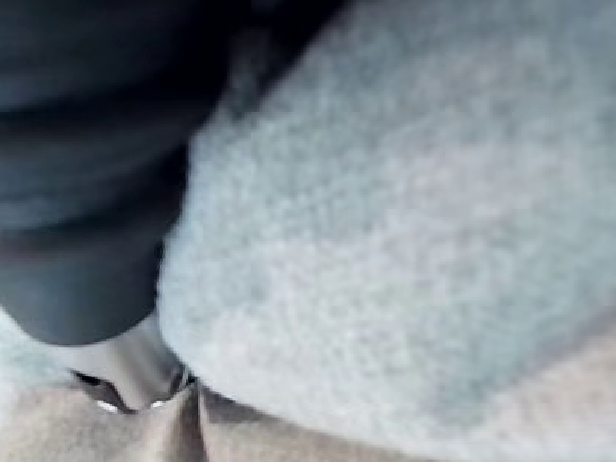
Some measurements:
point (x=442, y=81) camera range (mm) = 56
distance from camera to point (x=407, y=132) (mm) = 57
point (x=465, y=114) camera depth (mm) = 55
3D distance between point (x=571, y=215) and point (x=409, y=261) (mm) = 17
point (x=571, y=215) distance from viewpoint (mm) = 55
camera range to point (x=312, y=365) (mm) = 65
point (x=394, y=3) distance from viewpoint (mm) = 57
